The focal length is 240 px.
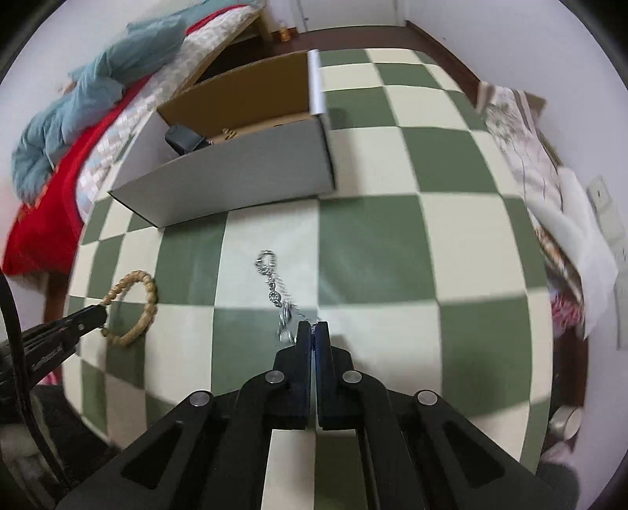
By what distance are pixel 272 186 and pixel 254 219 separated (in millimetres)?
34

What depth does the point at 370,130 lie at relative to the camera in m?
0.191

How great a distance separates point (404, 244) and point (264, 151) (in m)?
0.105

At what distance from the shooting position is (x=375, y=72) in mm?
227

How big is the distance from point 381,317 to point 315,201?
94mm

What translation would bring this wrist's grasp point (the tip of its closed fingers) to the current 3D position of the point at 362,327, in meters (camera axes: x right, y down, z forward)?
(0.029, 0.000, 0.011)

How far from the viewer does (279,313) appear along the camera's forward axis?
0.506 ft

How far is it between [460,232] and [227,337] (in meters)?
0.179

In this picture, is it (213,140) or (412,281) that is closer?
(412,281)

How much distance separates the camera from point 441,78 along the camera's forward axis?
0.207m

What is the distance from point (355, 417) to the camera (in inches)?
2.56

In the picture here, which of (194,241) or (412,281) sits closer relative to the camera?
(412,281)

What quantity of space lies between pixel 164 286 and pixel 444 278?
21.7 centimetres

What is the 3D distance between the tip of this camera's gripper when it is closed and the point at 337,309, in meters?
0.025

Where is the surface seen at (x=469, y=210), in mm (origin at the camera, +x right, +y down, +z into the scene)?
(117, -42, 149)

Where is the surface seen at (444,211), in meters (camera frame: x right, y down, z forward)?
(0.095, -0.040, 0.153)

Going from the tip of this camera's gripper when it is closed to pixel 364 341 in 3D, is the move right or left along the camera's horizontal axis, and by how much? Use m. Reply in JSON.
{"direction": "right", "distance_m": 0.030}

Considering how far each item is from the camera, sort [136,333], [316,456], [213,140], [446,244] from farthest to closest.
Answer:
[213,140], [136,333], [446,244], [316,456]

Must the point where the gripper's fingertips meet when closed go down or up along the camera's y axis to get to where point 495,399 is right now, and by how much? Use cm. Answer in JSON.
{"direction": "down", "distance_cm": 4.9}

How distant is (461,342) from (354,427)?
98 millimetres

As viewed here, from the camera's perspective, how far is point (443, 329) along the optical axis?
0.129 meters

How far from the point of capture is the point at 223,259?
0.577ft

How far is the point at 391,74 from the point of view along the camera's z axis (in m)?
0.221

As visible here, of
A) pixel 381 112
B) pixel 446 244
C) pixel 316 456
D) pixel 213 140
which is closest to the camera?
pixel 316 456

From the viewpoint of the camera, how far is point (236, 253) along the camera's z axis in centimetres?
17.5

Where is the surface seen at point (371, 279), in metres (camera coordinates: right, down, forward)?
(0.037, 0.008, 0.149)

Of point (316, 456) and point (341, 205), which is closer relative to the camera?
point (316, 456)
